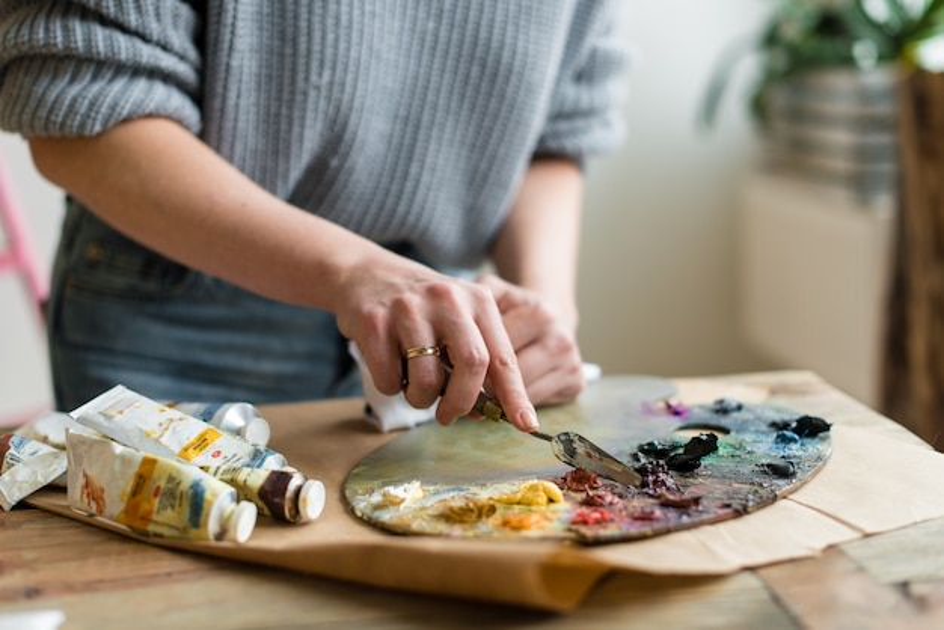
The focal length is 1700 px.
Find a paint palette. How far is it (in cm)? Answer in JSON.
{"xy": [588, 504], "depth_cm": 112.0}
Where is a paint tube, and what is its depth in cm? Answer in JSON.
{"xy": [169, 431], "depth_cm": 117.7}
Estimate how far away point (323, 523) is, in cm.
113.4
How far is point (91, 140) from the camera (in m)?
1.374
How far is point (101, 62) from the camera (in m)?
1.363
